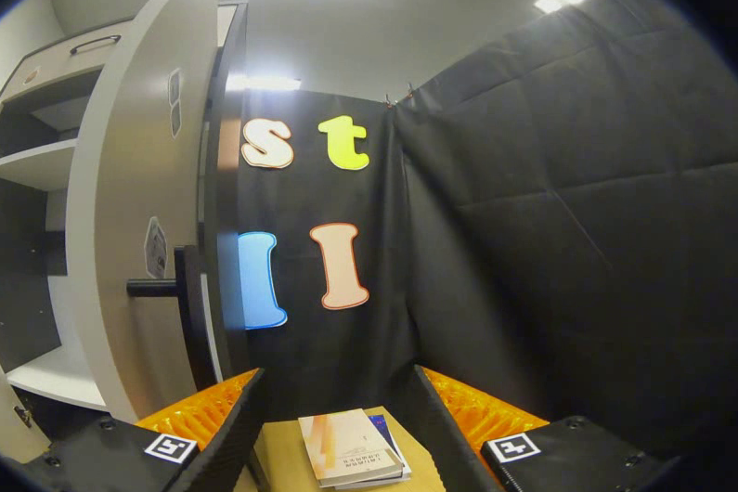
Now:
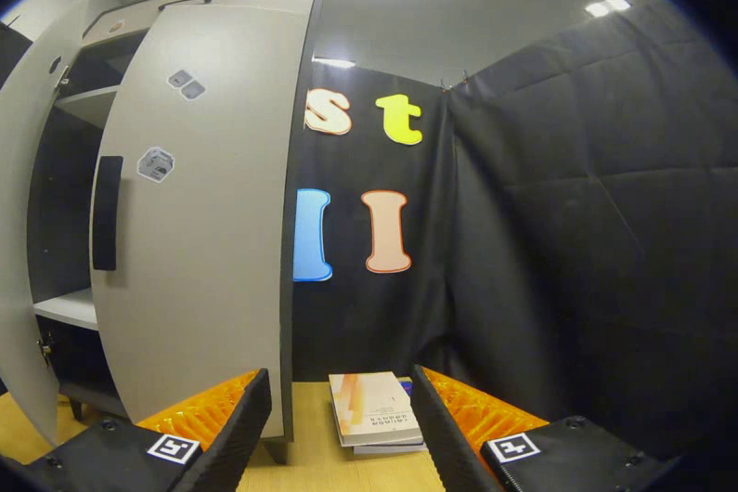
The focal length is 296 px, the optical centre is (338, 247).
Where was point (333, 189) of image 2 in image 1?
[279, 229]
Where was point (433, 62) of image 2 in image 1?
[378, 77]
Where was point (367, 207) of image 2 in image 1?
[316, 243]
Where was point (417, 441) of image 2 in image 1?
[396, 474]
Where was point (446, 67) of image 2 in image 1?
[390, 81]
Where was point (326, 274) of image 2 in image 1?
[280, 319]
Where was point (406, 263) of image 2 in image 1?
[363, 296]
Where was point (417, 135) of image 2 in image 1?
[363, 158]
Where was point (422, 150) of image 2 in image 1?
[371, 174]
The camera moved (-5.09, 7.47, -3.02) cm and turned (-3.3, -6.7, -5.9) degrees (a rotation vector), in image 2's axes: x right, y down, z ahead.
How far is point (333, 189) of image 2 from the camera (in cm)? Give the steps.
In image 1: (279, 229)
Lens distortion: too large to triangulate
Depth by eye ≈ 93.3 cm
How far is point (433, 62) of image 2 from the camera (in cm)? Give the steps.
In image 1: (378, 77)
Lens distortion: too large to triangulate
Depth by eye ≈ 115.0 cm
